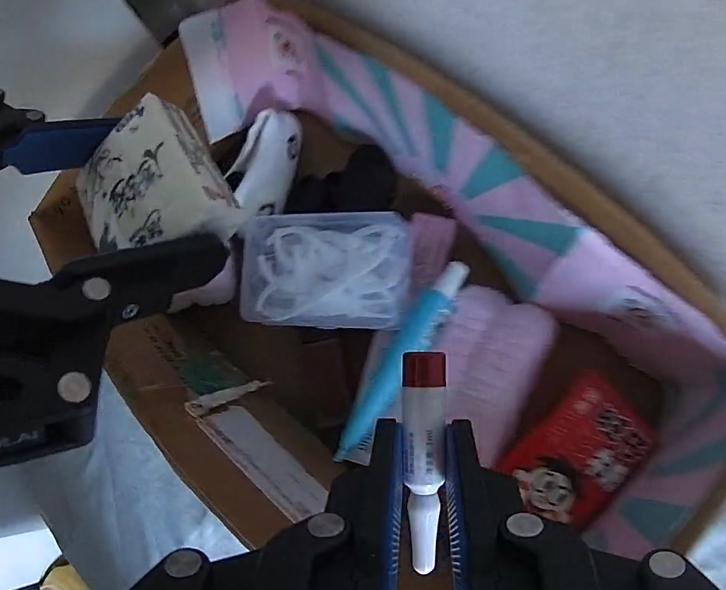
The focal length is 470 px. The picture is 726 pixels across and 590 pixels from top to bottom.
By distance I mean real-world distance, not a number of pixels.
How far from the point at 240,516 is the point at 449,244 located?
0.153 metres

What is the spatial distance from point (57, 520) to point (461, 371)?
0.329 meters

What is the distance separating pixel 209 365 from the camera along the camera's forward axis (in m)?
0.234

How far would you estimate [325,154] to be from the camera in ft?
0.849

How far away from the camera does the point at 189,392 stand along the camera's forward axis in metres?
0.200

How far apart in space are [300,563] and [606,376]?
192 millimetres

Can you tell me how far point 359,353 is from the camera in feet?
0.780

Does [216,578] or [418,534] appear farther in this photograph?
[418,534]

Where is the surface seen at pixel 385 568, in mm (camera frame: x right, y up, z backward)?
(3, -44, -65)

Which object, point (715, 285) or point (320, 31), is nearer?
point (715, 285)

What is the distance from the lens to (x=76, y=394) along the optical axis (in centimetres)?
9.7

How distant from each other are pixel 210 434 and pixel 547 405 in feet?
0.513

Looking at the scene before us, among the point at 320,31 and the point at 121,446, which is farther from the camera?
the point at 121,446

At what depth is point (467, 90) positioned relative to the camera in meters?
0.158

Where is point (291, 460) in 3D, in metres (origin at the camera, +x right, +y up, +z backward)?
(-0.034, -0.074, -0.200)

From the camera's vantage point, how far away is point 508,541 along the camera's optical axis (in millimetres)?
65

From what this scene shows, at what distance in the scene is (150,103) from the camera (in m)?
0.153

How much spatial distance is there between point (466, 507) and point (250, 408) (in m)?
0.162

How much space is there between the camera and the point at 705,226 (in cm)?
11.6

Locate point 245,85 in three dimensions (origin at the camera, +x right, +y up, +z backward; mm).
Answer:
(-66, 114, -231)

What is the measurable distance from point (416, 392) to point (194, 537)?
0.216 m

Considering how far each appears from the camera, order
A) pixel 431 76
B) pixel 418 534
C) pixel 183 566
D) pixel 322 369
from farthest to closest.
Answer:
pixel 322 369
pixel 431 76
pixel 418 534
pixel 183 566

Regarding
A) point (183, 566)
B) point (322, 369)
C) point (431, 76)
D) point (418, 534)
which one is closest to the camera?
point (183, 566)
